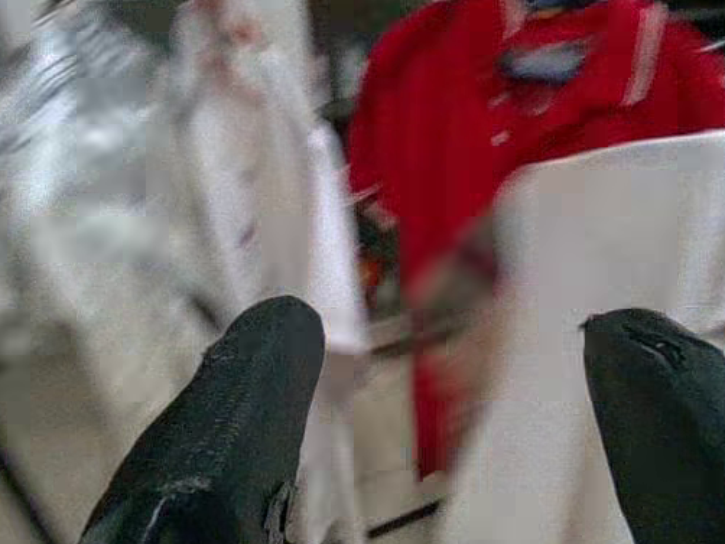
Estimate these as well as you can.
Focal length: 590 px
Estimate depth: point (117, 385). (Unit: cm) About 39.1 centimetres
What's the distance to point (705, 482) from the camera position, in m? About 0.061 metres
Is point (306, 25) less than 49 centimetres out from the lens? No
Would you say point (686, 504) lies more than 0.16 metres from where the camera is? No
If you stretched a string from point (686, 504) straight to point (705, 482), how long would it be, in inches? About 0.2 inches
